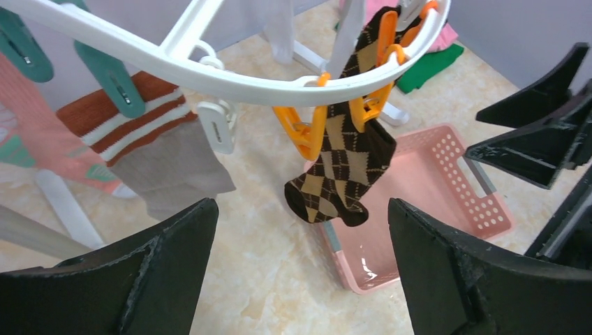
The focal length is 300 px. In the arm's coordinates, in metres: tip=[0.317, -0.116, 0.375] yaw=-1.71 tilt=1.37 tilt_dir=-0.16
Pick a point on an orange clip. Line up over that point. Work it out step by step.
Orange clip: pixel (305, 134)
Where the gripper would land: (279, 290)
Gap right in the picture ≈ 0.005 m
Gap up in the picture ≈ 0.060 m
Picture right, in the arm's axes = (cos(yaw), sin(yaw)) = (cos(-1.71), sin(-1.71)) = (-0.139, -0.990)
Picture up, in the arm's axes = (-sin(yaw), cos(yaw)) = (0.990, -0.139)
Move = gap right * picture right + gap up * picture up = 0.005 * (-0.139, -0.990) + 0.060 * (0.990, -0.139) = (0.059, -0.013) m
New position = tip + move = (0.317, -0.116) + (0.059, -0.013) = (0.376, -0.129) m
Distance to move = sqrt(0.059^2 + (-0.013)^2) = 0.060 m
Lined up already (within 0.02 m)? 0.060 >= 0.02, so no
